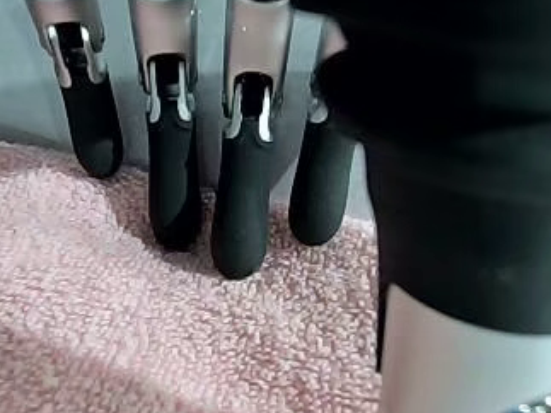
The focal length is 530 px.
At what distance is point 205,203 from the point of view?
153 millimetres

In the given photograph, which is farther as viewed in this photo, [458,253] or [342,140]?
[342,140]

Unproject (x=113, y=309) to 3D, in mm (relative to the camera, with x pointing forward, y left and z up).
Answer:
(131, 41, -26)

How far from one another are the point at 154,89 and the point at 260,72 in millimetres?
29

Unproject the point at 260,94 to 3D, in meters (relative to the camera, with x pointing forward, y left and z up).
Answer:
(0.136, 0.004, 0.029)

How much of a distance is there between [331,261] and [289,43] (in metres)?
0.057

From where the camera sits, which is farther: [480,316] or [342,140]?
[342,140]

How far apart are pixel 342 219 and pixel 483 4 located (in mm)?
96

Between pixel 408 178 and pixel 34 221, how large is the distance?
0.394ft

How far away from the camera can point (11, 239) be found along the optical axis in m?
0.145

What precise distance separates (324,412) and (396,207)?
57 mm

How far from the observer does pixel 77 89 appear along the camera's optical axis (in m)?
0.141

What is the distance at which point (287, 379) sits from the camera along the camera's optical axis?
11.5 centimetres

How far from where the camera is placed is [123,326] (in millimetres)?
127

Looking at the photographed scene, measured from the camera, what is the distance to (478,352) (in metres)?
0.074

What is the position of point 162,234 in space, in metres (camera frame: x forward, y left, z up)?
(0.145, 0.031, -0.008)

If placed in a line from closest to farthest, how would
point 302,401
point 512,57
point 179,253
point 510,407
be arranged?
point 512,57, point 510,407, point 302,401, point 179,253

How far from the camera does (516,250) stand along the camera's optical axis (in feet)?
0.206

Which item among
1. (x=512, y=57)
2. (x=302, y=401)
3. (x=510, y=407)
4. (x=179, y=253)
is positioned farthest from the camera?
(x=179, y=253)

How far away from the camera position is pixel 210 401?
11.1 centimetres

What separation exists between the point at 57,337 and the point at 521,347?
0.098 metres

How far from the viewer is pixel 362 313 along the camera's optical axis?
0.413 ft

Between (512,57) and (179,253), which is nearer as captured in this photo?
(512,57)
